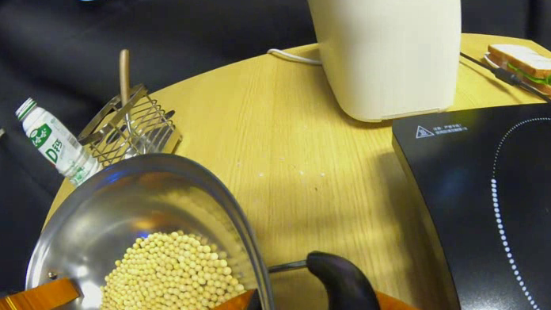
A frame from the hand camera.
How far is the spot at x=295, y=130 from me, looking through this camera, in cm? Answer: about 28.2 cm
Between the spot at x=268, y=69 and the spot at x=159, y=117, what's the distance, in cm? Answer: about 21.4 cm
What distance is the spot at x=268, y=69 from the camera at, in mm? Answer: about 435 mm
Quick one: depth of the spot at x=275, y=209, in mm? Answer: about 212 mm
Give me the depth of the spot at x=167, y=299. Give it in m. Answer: about 0.161 m
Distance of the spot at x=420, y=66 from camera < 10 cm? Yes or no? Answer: no
